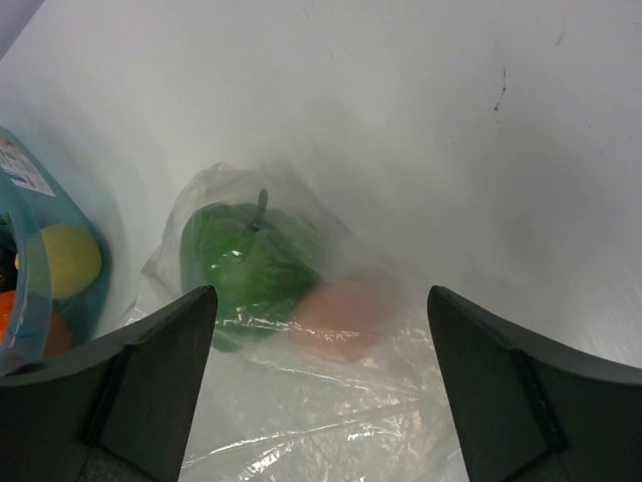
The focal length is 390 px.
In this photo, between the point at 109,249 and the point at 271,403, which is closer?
the point at 271,403

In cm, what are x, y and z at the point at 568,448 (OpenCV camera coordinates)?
(4.2, 3.5, 6.6)

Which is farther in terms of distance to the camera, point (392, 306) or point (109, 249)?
point (109, 249)

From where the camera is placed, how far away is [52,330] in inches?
13.21

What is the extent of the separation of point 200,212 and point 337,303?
9.8 centimetres

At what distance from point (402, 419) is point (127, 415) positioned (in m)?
0.18

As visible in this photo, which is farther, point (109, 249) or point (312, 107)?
point (109, 249)

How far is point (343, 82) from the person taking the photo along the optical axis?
26.0 centimetres

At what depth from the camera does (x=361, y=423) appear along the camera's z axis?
23.7cm

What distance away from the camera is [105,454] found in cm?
7.6

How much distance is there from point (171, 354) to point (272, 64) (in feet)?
0.80

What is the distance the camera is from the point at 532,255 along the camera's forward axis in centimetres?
20.1

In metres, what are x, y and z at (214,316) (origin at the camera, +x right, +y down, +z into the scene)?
(-0.042, 0.027, 0.150)

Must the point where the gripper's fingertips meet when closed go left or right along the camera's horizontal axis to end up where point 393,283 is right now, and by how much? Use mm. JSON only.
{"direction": "right", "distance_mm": 43}

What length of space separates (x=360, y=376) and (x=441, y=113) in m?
0.16

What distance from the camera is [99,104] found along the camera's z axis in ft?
1.26

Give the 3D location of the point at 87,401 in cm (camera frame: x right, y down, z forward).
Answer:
(-4.3, 2.8, 7.0)

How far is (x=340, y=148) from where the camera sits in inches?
10.11

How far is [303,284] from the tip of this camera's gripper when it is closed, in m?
0.09

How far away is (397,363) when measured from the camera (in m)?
0.23

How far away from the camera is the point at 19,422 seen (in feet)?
0.18

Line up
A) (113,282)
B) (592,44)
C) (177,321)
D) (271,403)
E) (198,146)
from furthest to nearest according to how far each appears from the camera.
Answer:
(113,282), (198,146), (271,403), (592,44), (177,321)

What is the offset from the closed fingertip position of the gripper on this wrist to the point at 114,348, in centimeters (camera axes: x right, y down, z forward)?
(-4.5, 0.4, -6.2)

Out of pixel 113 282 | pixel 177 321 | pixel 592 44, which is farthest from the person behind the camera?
pixel 113 282

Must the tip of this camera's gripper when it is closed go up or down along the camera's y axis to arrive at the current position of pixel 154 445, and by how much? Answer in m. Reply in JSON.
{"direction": "down", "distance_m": 0.031}

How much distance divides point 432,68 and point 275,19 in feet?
0.43

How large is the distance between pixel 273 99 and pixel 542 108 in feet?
0.58
